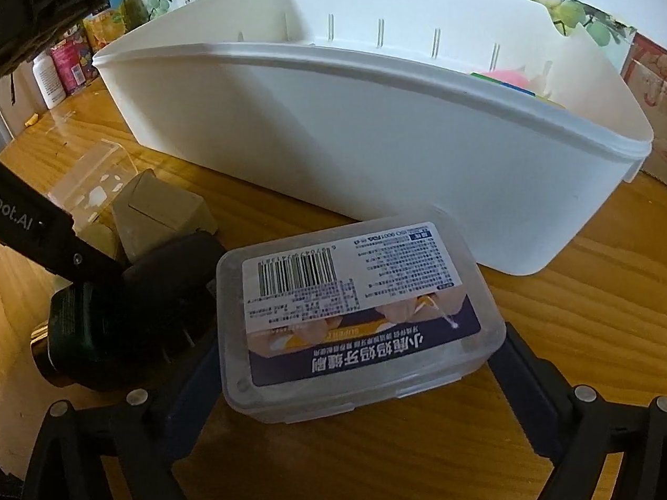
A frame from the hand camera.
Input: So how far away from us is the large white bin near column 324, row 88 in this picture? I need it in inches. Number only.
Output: 3.8
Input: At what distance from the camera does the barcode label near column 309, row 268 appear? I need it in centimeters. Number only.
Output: 9.9
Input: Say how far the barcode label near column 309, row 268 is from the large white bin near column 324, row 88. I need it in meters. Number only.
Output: 0.058
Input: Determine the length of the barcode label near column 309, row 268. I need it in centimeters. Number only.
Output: 2.4
